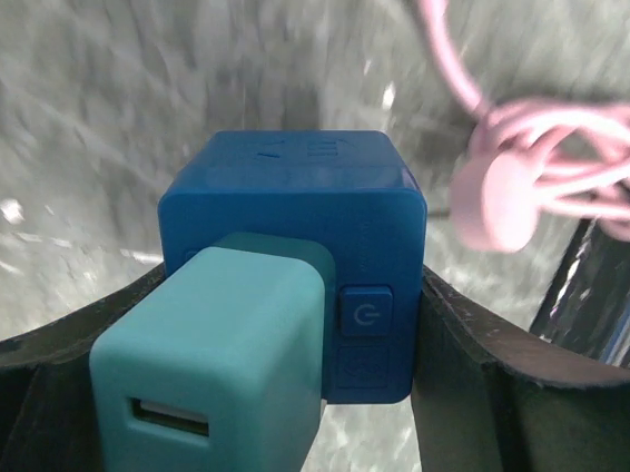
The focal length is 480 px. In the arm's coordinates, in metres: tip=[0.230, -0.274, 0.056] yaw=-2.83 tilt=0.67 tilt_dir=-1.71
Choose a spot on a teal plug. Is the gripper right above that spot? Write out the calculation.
Teal plug: at (205, 363)
Where the gripper would land: (304, 264)
Gap right in the picture ≈ -0.037 m
Gap up in the picture ≈ 0.020 m (measured parallel to the ground, though from here the point appears below the landing spot)
Picture right, in the arm's axes = (cos(yaw), sin(yaw)) = (cos(-2.83), sin(-2.83)) = (-0.952, -0.307)
Picture up, in the arm's axes = (-sin(yaw), cos(yaw)) = (0.307, -0.952)
Move = gap right × picture right + gap up × picture up = -0.037 × (-0.952, -0.307) + 0.020 × (0.307, -0.952) = (0.041, -0.008) m
Goal = tip + move = (0.230, -0.274) + (0.041, -0.008) = (0.271, -0.282) m
Distance to move = √(0.041² + (-0.008)²) = 0.042 m
Lined up (within 0.02 m)? 0.042 ≥ 0.02, so no
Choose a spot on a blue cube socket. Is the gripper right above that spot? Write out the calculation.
Blue cube socket: at (309, 185)
Where the gripper would land: (304, 264)
Gap right in the picture ≈ -0.010 m
Gap up in the picture ≈ 0.034 m
Picture right, in the arm's axes = (cos(yaw), sin(yaw)) = (cos(-2.83), sin(-2.83)) = (-0.952, -0.307)
Picture up, in the arm's axes = (-sin(yaw), cos(yaw)) = (0.307, -0.952)
Move = gap right × picture right + gap up × picture up = -0.010 × (-0.952, -0.307) + 0.034 × (0.307, -0.952) = (0.020, -0.029) m
Goal = tip + move = (0.230, -0.274) + (0.020, -0.029) = (0.250, -0.303) m
Distance to move = √(0.020² + (-0.029)²) = 0.035 m
Lined up (within 0.02 m)? 0.035 ≥ 0.02, so no
